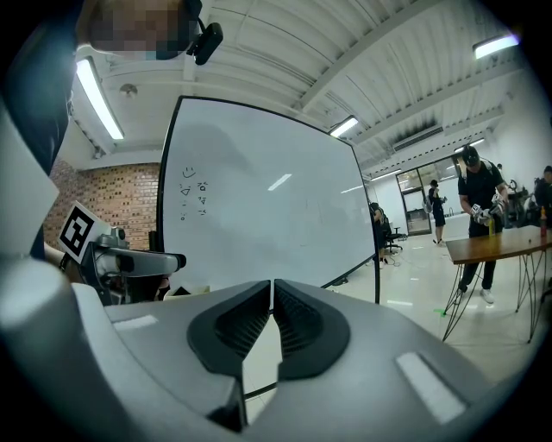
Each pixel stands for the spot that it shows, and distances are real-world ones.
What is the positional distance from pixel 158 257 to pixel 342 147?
0.996 m

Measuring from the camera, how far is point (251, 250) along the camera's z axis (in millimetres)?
396

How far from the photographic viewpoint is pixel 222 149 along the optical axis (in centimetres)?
40.6

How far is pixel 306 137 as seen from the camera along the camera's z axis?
23.83 inches

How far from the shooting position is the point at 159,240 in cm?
27.8

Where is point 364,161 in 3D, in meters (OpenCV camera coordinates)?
(2.457, -1.539, 3.110)

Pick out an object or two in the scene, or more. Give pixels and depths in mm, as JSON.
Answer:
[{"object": "board", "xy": [260, 199], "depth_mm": 438}]

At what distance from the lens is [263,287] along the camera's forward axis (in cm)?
9.3

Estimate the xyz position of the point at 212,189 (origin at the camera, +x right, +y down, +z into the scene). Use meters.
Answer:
(-0.197, -0.083, 0.373)

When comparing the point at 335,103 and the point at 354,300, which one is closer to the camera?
the point at 354,300

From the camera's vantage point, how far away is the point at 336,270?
1.776 feet

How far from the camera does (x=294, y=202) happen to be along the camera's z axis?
1.640ft

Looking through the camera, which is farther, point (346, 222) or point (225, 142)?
point (346, 222)

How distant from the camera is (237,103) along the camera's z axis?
1.510 ft

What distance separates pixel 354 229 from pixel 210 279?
0.695 m

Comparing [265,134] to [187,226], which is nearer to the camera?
[187,226]

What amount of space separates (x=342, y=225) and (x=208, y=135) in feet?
2.282

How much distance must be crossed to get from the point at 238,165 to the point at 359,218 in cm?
69.0
